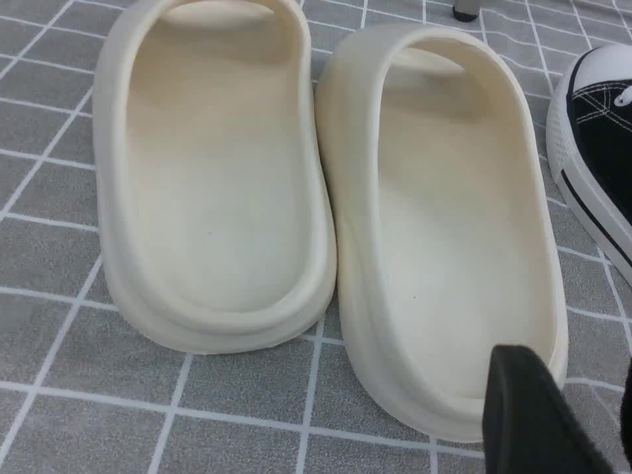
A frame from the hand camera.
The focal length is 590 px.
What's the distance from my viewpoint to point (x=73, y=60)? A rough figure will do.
357 mm

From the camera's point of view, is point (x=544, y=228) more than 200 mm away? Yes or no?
Yes

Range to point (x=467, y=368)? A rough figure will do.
219 mm

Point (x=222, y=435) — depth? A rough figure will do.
208 mm

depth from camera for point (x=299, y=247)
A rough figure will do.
243 mm

